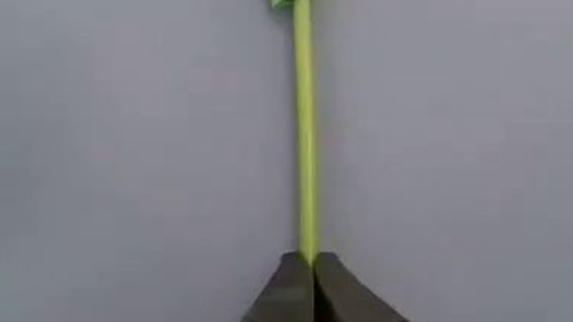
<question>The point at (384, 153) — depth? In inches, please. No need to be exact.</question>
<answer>4 inches</answer>
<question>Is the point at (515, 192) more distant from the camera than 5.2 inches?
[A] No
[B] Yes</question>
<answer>A</answer>
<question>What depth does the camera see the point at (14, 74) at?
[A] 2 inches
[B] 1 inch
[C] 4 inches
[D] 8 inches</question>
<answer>C</answer>
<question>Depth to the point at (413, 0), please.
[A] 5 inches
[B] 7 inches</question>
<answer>A</answer>
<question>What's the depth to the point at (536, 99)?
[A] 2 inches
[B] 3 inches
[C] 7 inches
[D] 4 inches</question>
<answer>D</answer>
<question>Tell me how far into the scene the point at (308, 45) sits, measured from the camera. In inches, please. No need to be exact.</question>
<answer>4 inches</answer>
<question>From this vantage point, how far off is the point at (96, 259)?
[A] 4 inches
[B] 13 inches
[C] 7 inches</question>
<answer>A</answer>
